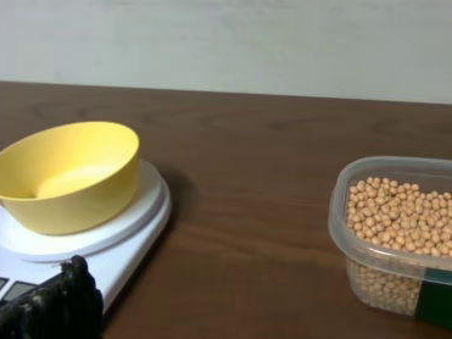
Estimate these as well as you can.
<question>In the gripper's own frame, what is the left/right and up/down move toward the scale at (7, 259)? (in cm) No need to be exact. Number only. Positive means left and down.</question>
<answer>+22, +13</answer>
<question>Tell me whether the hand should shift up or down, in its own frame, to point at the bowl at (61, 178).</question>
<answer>down</answer>
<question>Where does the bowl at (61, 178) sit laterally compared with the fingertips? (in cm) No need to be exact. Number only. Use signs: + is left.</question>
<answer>+21</answer>
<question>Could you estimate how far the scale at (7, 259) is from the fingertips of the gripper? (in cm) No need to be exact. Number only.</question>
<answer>31</answer>
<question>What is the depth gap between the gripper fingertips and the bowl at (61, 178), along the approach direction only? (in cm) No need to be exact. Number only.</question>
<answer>25</answer>
